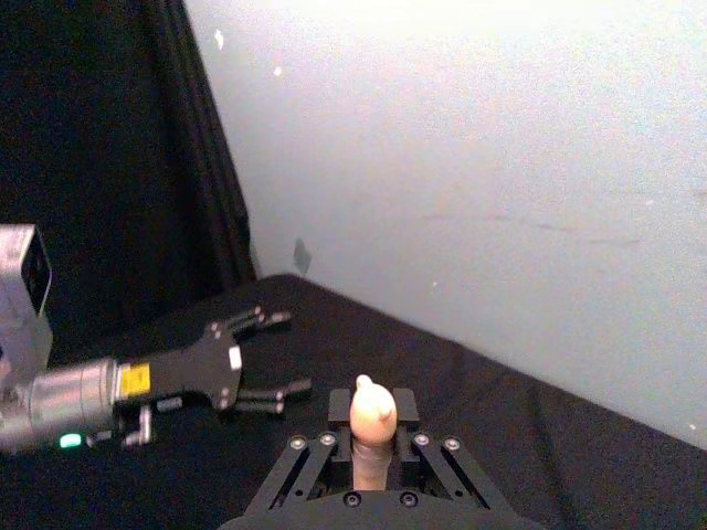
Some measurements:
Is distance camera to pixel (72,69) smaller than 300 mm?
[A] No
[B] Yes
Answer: A
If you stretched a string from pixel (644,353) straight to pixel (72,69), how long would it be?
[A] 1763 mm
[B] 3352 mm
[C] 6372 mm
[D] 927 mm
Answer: D
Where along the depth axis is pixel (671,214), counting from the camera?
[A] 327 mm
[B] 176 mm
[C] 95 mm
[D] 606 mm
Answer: A
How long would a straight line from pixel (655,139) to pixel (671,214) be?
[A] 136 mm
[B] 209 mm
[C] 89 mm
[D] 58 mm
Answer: D
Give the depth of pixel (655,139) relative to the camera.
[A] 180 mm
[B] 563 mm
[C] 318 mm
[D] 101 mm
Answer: C
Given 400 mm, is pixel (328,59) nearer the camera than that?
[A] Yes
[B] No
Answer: B
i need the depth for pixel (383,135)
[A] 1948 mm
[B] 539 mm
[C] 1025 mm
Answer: B
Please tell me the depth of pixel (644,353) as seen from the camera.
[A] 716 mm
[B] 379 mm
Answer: B
